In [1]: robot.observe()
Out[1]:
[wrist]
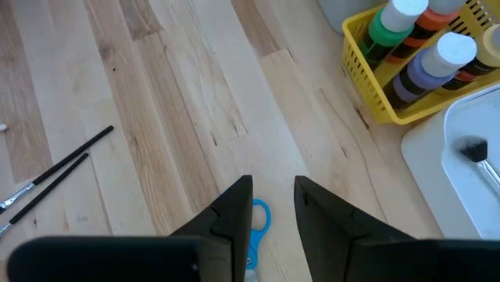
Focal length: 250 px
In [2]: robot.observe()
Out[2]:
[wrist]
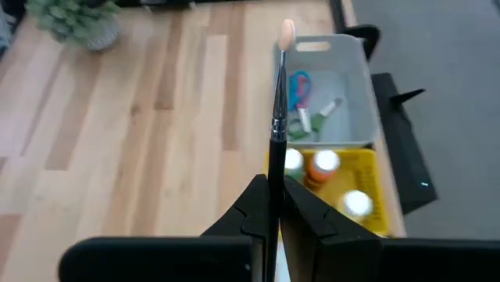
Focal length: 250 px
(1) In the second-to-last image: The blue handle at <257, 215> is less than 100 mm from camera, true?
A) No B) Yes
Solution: A
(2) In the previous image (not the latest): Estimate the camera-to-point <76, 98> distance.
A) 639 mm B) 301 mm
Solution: B
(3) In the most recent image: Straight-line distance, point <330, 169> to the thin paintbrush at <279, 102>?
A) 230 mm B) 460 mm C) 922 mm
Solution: A
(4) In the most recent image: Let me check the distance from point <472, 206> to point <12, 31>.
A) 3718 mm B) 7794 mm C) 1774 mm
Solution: C
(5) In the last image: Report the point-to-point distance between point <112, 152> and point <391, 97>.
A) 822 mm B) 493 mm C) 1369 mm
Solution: A
